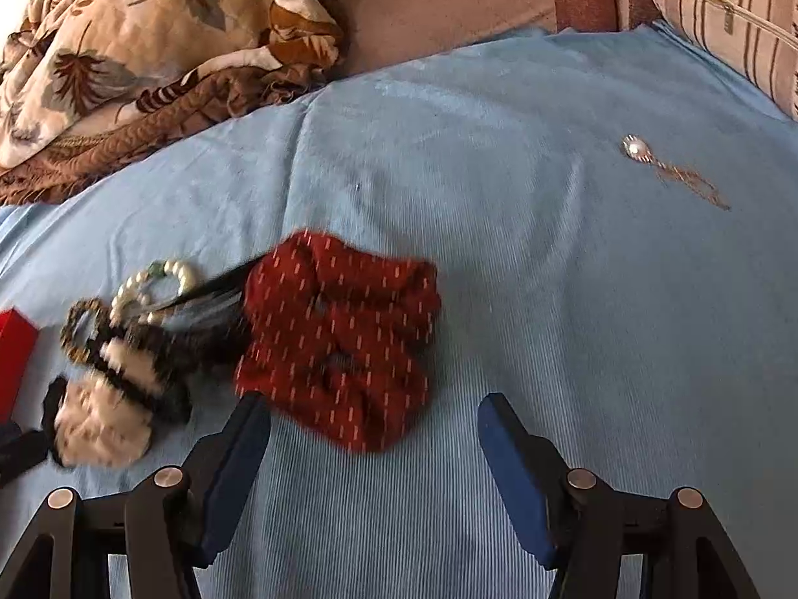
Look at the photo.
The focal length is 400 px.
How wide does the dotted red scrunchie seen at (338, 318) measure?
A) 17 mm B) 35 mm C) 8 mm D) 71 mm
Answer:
D
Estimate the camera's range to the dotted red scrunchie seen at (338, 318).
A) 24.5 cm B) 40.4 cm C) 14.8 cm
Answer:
C
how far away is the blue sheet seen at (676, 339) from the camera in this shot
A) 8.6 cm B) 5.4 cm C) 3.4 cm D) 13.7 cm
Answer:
D
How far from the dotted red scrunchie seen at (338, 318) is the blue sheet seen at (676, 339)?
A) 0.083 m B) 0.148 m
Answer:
B
